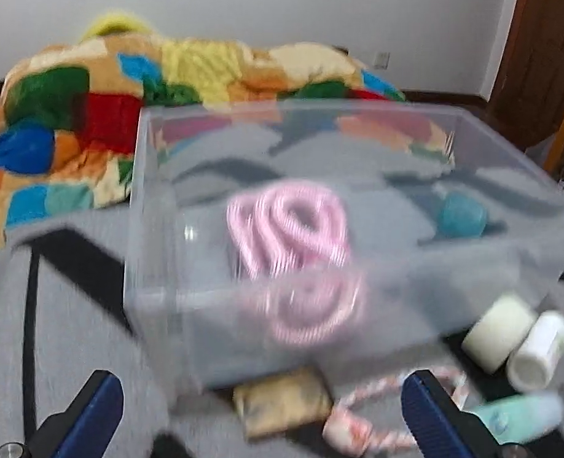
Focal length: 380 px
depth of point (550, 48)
155.9 centimetres
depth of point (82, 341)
17.7 centimetres
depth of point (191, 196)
27.4 centimetres
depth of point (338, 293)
13.8 centimetres
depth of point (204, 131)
24.3 centimetres
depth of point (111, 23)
128.1 centimetres
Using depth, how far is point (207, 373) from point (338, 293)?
6.8 centimetres
